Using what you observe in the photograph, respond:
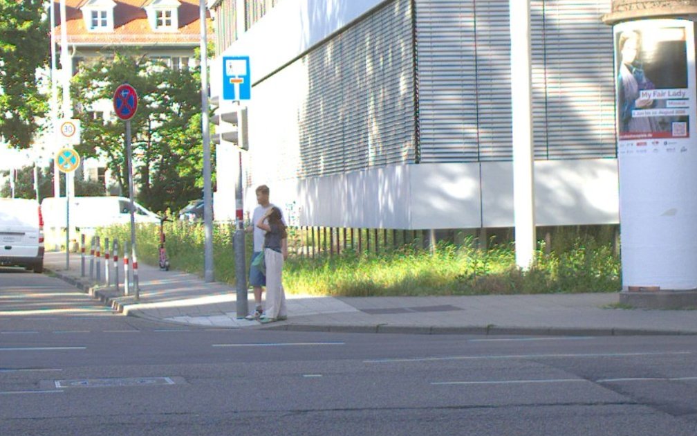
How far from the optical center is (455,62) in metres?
42.3

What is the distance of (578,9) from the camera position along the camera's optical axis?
42644 millimetres

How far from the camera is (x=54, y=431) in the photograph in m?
15.8

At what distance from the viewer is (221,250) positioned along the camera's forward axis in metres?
51.7

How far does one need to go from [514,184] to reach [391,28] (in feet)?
21.7

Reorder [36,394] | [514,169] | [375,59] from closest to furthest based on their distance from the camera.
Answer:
[36,394]
[514,169]
[375,59]

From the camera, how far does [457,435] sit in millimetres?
15182

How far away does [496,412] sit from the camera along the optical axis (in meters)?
16.8

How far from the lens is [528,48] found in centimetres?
4250

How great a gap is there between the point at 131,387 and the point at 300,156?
47.1m

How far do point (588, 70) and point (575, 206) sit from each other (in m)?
2.43

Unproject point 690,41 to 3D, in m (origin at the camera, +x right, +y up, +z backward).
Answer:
(4.49, 2.29, -31.34)

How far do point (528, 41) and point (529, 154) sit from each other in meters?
2.02

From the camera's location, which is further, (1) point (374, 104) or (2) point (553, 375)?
(1) point (374, 104)

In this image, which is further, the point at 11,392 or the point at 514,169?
the point at 514,169

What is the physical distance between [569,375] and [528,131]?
2286cm

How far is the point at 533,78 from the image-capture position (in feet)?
139

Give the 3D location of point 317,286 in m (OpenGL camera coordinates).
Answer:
(-0.49, -1.09, -37.47)

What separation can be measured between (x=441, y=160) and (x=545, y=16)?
15.0ft

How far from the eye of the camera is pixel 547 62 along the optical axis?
126ft

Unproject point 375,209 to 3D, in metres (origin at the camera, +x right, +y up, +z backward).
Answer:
(0.58, 0.18, -49.68)

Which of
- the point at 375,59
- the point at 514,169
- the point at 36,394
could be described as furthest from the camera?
the point at 375,59

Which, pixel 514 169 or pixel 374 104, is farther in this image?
pixel 374 104
